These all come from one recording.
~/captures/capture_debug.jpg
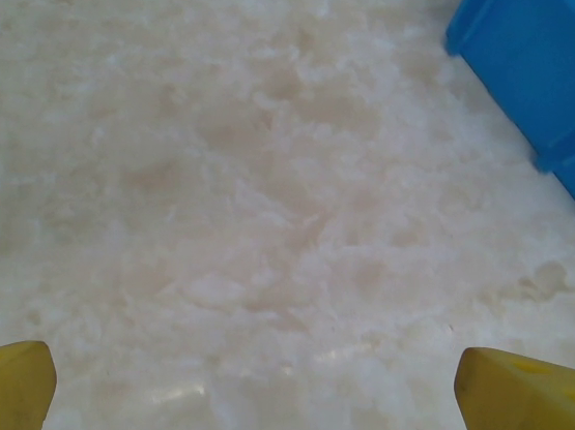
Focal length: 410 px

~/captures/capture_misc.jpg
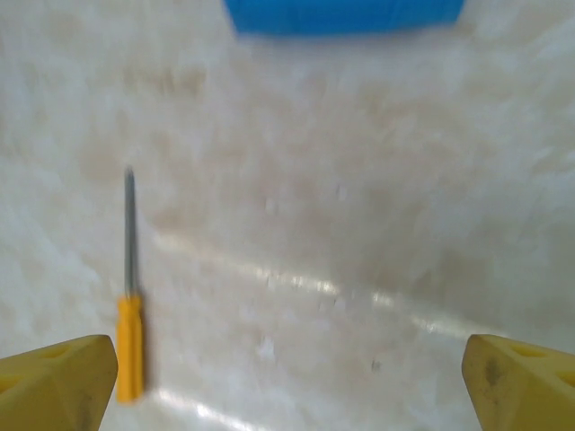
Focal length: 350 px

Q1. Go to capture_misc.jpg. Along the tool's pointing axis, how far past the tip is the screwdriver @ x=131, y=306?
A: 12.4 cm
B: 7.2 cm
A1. A

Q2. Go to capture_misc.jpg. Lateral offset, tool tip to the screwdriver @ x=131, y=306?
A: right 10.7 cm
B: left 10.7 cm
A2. B

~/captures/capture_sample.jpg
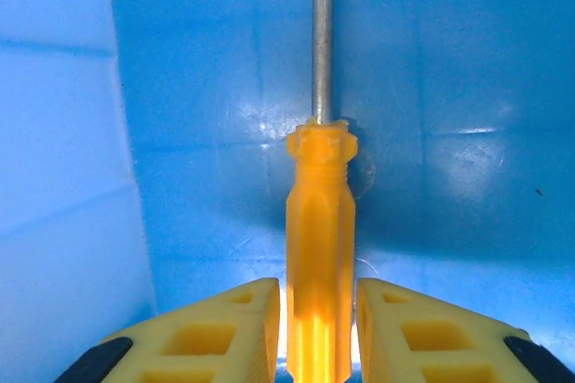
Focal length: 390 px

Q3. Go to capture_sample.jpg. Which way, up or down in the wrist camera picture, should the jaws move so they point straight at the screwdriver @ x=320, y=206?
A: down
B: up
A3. B

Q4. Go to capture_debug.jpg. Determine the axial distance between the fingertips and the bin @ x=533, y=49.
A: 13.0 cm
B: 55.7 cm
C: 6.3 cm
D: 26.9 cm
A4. D

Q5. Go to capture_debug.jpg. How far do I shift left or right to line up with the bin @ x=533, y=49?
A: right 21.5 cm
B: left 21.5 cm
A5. A

